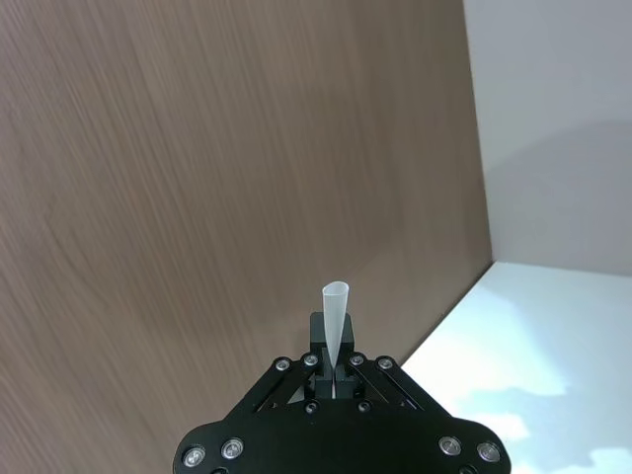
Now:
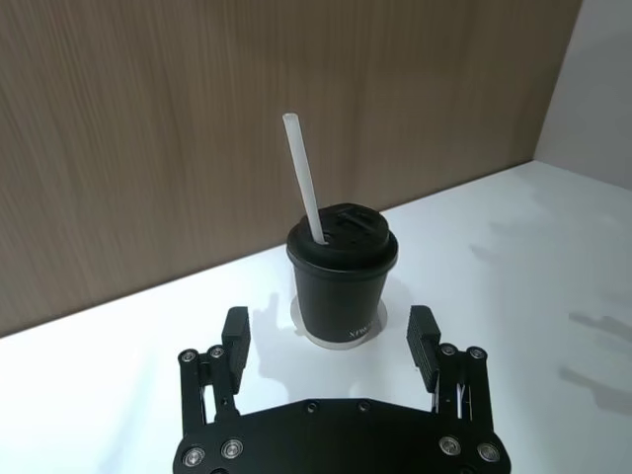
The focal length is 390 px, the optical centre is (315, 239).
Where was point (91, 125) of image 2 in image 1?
out of view
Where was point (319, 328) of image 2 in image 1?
out of view
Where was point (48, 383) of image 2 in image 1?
out of view
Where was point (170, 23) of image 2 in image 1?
[115, 359]
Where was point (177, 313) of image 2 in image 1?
out of view
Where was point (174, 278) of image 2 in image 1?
out of view
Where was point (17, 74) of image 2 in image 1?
out of view
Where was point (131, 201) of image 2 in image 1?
out of view
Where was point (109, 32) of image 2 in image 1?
[56, 400]
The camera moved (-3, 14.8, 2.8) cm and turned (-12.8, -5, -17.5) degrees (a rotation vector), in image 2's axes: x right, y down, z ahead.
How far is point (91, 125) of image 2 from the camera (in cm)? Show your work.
Match in image 1: out of view, so can't triangulate
Depth ≈ 30.8 cm
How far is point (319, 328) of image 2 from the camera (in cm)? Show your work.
Match in image 1: out of view, so can't triangulate
Depth ≈ 33.6 cm
